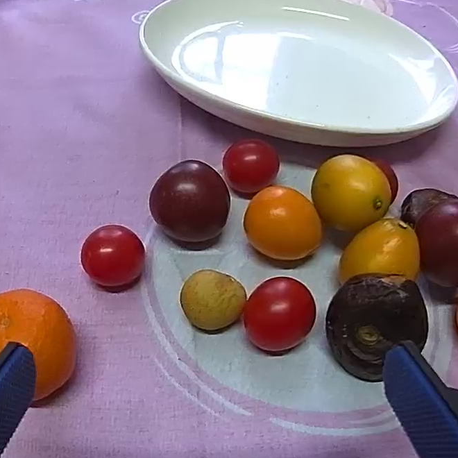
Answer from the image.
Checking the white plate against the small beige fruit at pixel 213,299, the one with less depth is the small beige fruit.
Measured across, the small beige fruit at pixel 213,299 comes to 0.026 m.
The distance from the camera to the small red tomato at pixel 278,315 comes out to 0.165 m.
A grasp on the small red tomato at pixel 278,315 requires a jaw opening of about 0.031 m.
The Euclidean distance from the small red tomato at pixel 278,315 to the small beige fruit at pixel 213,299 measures 0.027 m.
